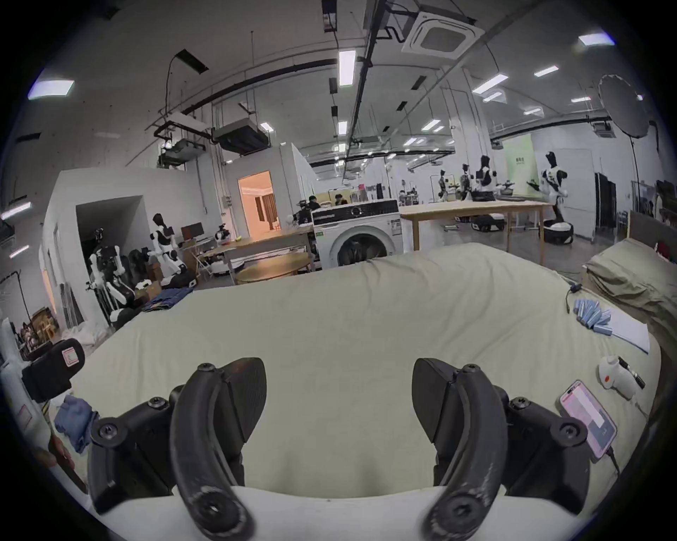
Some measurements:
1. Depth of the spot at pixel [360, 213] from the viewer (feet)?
It's roughly 4.2 ft from the lens.
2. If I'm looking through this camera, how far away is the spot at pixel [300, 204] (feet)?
Estimated at 8.9 ft.
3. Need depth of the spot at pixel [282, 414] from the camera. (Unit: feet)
It's 0.9 ft away.
